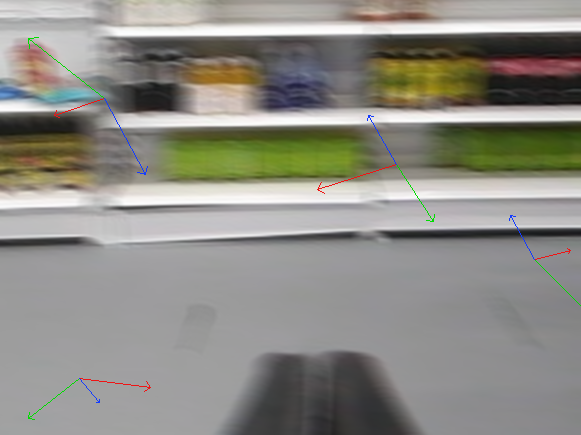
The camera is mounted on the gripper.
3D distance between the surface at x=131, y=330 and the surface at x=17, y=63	120 cm.
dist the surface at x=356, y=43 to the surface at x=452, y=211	70 cm.
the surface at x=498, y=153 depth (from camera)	319 cm.
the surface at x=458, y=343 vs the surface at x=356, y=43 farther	The surface at x=356, y=43.
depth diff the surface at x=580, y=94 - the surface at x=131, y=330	69 cm.
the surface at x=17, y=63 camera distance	309 cm.
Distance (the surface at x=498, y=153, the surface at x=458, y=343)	110 cm.
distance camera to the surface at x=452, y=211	301 cm.
